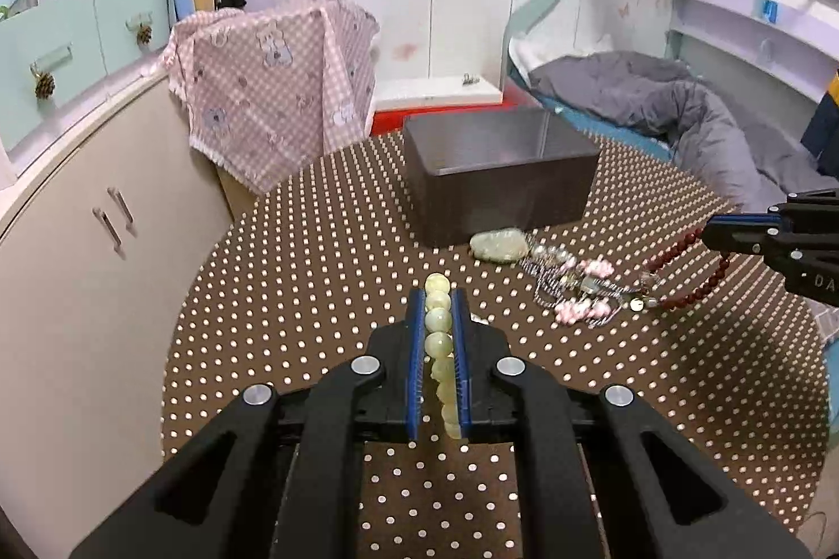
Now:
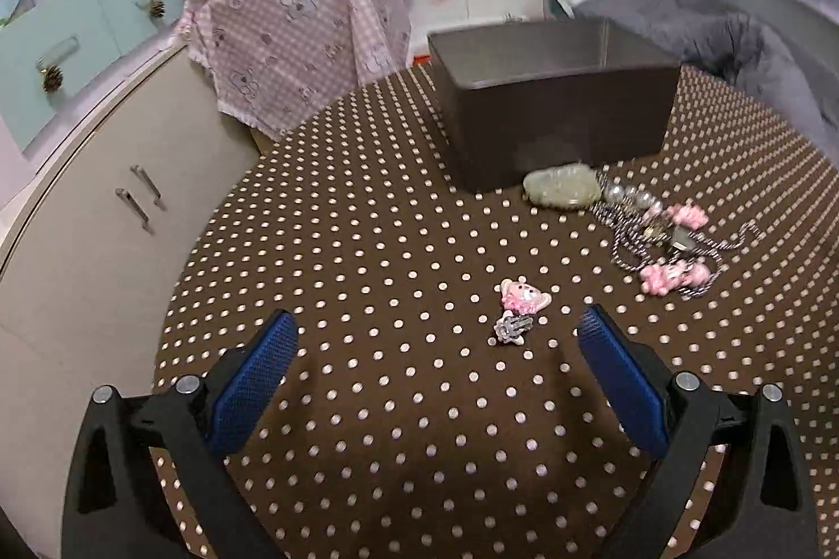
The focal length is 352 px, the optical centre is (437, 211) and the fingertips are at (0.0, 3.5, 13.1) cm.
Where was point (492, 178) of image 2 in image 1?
[446, 236]
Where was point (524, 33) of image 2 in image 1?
[479, 126]
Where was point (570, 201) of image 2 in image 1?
[505, 257]
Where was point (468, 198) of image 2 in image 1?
[427, 252]
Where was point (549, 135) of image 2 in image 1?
[492, 207]
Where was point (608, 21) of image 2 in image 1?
[549, 113]
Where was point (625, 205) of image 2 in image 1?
[547, 260]
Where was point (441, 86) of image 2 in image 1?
[412, 166]
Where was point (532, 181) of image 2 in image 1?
[477, 241]
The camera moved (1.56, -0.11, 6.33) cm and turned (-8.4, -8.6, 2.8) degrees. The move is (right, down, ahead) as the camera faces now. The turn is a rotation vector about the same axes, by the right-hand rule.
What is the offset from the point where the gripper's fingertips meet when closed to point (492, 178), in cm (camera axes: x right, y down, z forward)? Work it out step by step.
Match in image 1: (446, 236)
Lens distortion: small
Corrected for the turn = (446, 236) rotated by (8.4, 8.6, -2.8) degrees = (500, 182)
Disparity in x = 500 - 492 = 8 px, too small to triangulate
Estimated depth ~ 19.1 cm
Right of the camera = (x - centre x) * depth / focal length = (492 - 437) * 19.1 / 352 = 3.0 cm
Down from the camera = (y - centre y) * depth / focal length = (178 - 211) * 19.1 / 352 = -1.8 cm
Offset = (right, down, depth) - fingertips = (3.0, -1.8, 19.1) - (0.0, 3.5, 13.1) = (3.0, -5.3, 6.0) cm
Between the fingers? no
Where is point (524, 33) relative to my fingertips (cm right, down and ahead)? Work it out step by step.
Match in image 1: (479, 126)
Lens distortion: too large to triangulate
Estimated depth ~ 19.7 cm
Right of the camera ~ 5.5 cm
Down from the camera ~ -11.3 cm
Offset = (right, down, depth) - fingertips = (5.5, -11.3, 19.7) - (0.0, 3.5, 13.1) = (5.5, -14.8, 6.6) cm
Between the fingers? no
